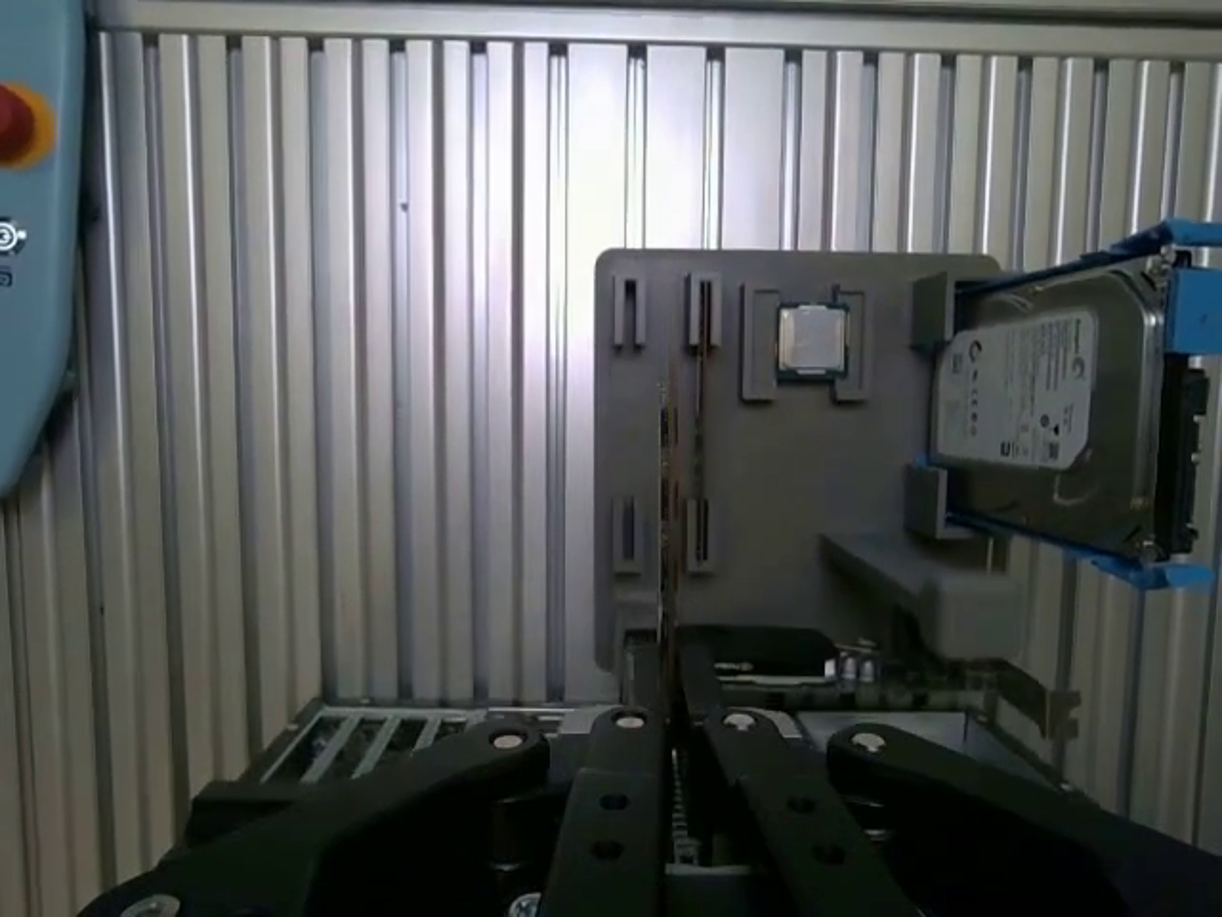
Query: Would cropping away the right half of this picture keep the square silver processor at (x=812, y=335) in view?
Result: no
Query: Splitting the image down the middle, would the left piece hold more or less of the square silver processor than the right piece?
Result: less
